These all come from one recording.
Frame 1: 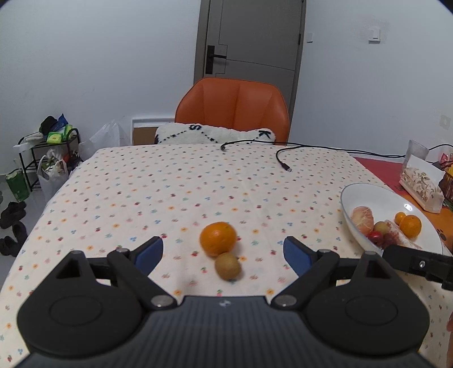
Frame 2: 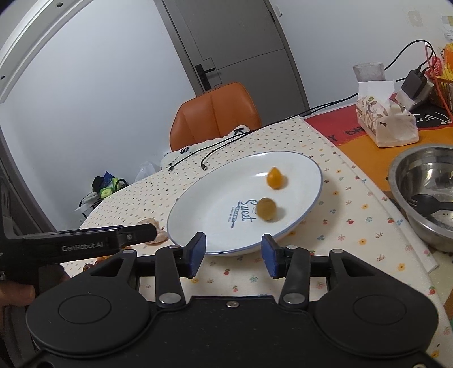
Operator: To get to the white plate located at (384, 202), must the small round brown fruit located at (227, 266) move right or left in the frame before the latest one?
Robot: right
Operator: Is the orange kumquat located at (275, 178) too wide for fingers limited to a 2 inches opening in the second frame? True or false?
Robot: false
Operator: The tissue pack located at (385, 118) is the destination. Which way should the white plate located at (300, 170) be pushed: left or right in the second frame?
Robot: right
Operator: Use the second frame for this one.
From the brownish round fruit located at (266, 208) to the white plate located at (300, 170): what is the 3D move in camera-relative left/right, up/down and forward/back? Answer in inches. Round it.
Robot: 2 to the right, 2 up and 1 forward
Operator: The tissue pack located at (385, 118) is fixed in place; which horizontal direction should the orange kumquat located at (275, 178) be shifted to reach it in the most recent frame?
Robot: right
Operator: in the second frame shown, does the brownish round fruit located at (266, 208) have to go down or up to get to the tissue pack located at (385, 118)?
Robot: up
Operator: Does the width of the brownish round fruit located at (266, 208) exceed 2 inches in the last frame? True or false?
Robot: false
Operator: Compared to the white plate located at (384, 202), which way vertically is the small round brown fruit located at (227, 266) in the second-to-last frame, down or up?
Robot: down
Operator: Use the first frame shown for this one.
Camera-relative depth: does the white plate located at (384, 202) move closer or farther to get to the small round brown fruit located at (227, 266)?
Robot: closer
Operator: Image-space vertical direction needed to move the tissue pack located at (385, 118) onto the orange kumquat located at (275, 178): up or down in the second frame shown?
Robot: down
